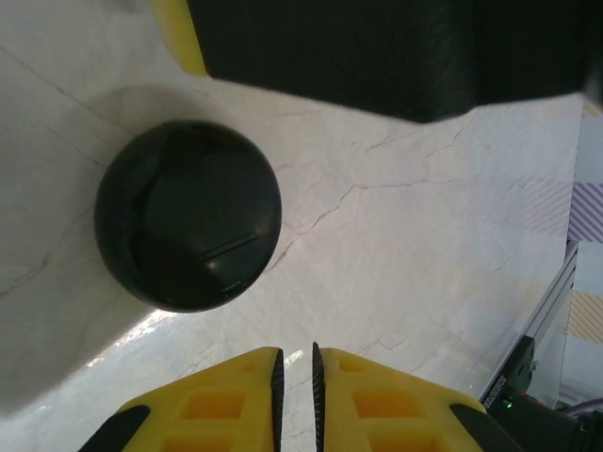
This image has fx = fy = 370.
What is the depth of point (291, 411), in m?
0.154
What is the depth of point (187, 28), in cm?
5.2
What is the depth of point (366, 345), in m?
0.185
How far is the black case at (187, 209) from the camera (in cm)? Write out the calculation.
Actual size ≈ 4.6 cm
Opposite edges: (187, 121), (187, 312)
Size in pixels = 312 - 121 = 191 px
Distance from the camera = focal length × actual size / size in pixels = 370 × 4.6 / 191 = 8.9 cm
